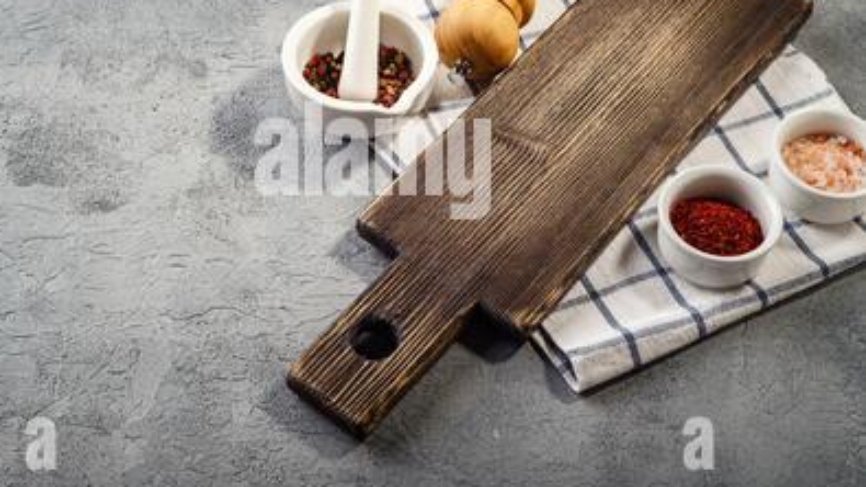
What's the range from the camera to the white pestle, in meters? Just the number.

1.38

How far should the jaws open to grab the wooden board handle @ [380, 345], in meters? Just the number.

0.06

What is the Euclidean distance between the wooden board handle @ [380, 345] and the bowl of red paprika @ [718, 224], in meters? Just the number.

0.22

